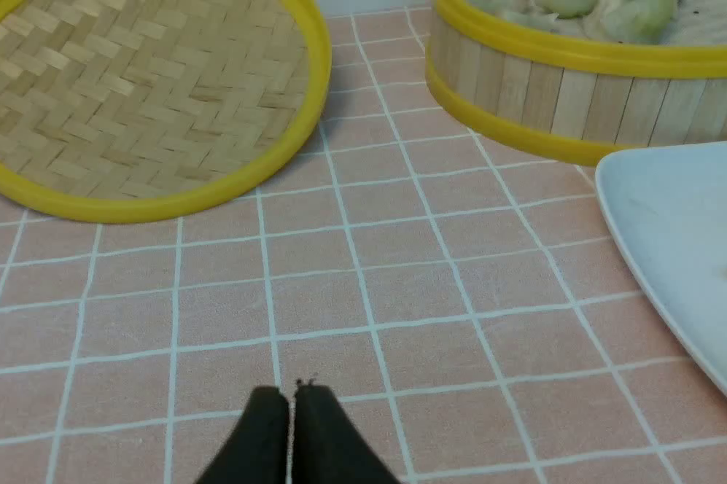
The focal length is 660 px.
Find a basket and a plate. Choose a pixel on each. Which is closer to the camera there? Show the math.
Basket: at (572, 99), depth ≈ 37.6 cm
Plate: at (675, 241), depth ≈ 33.4 cm
Compare the depths: 33.4 < 37.6
Closer to the camera: plate
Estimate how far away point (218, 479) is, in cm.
8.4
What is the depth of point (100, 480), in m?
0.264
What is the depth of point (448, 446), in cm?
26.4
